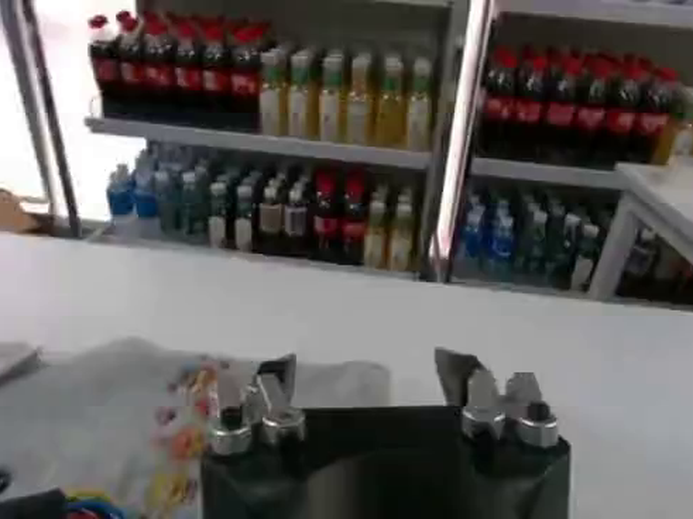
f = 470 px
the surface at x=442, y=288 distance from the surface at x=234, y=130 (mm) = 894
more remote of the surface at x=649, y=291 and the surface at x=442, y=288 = surface at x=649, y=291
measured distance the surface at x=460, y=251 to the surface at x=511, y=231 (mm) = 143
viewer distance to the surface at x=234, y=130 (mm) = 1180
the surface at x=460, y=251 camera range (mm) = 1226
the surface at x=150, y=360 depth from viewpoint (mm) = 273
